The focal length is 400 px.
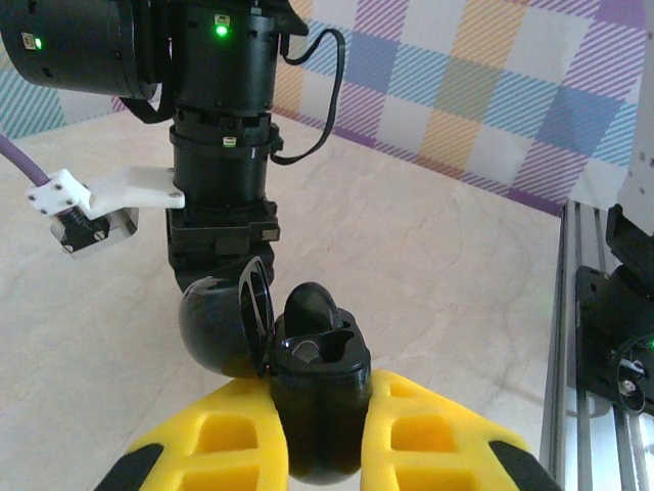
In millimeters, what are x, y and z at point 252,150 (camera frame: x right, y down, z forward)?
(-39, -55, 230)

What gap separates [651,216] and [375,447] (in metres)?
0.360

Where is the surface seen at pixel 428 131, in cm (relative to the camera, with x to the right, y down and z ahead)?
(19.6, -21.0, 72.9)

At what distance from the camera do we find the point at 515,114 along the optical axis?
64.9 centimetres

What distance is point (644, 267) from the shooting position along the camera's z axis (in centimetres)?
34.1

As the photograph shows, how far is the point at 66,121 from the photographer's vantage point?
24.66 inches

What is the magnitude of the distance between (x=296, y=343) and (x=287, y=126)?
694mm

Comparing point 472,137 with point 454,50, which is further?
point 472,137

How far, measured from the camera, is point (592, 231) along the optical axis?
590 millimetres

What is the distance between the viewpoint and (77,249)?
22.3 centimetres

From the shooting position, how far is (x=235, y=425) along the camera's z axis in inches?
2.71

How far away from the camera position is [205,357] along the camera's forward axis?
3.02 inches

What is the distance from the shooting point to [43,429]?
258mm

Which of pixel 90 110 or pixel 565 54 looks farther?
pixel 90 110

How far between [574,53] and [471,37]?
0.149 metres

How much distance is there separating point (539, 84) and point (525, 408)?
20.03 inches

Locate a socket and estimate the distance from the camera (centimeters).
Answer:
(306, 352), 8.3 centimeters

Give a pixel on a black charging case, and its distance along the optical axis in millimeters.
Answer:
(316, 409), 72 millimeters
